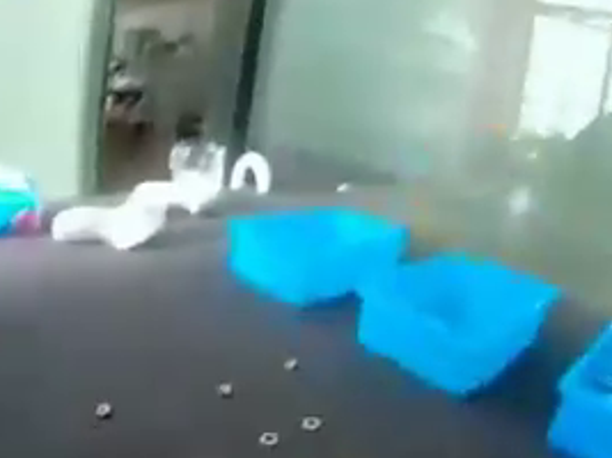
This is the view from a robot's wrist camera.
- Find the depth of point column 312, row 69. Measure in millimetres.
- Approximately 836 millimetres
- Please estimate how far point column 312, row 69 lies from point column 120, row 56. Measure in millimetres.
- Approximately 1101 millimetres
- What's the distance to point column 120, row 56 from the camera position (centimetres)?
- Approximately 161.4 centimetres
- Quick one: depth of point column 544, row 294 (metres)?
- Approximately 0.403 metres
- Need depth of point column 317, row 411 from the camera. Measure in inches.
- Approximately 11.4 inches
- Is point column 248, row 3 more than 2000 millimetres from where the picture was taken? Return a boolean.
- False
